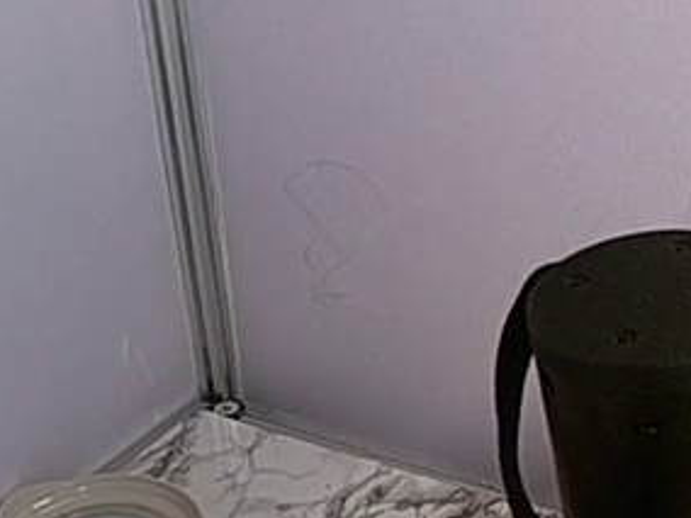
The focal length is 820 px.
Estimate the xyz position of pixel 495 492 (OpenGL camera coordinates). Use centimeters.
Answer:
(12.9, -19.1, -66.4)

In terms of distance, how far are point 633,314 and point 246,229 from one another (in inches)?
25.57

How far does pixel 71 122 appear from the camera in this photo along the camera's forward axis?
0.672m

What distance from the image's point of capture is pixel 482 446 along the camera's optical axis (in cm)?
73.9

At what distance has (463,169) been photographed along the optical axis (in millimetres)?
659

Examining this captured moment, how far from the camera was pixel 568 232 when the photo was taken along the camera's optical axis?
24.88 inches

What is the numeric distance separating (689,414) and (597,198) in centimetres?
48.2

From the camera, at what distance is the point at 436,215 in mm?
686

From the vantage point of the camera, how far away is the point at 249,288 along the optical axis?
2.702 feet

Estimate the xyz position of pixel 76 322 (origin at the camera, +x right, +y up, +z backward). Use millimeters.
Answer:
(-238, -54, -699)

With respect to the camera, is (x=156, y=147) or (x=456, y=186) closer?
(x=456, y=186)

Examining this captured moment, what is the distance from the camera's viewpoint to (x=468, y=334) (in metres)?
0.709

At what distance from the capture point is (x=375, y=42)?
25.96 inches

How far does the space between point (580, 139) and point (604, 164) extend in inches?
0.99

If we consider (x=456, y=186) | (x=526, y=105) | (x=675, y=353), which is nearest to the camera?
(x=675, y=353)

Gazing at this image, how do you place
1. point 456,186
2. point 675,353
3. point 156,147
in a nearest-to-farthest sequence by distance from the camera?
point 675,353 → point 456,186 → point 156,147

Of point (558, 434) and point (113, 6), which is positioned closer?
point (558, 434)

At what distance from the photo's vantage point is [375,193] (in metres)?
0.710

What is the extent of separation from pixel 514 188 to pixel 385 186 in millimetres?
116

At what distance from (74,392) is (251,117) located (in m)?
0.299

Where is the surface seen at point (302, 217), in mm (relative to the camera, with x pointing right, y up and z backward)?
(-39, 38, -759)

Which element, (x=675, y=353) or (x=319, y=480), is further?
(x=319, y=480)

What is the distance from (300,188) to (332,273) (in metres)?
0.084
